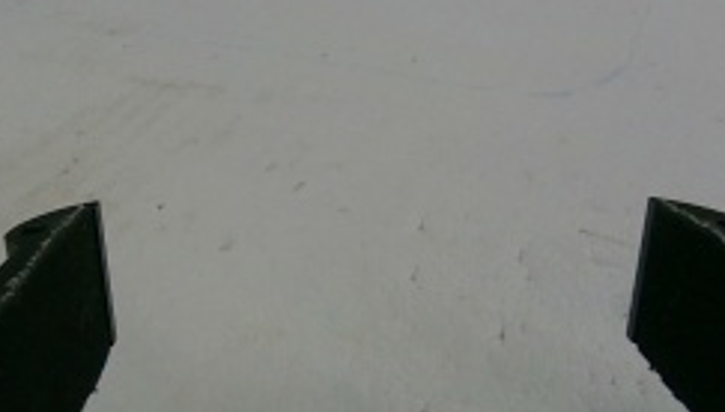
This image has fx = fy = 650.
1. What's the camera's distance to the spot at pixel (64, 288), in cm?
7.8
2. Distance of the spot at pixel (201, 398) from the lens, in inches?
5.8
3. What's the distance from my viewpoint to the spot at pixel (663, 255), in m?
0.094
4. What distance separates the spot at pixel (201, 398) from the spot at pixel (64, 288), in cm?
7.8
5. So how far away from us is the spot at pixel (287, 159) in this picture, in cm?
21.8
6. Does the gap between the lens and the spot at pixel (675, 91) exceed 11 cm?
yep
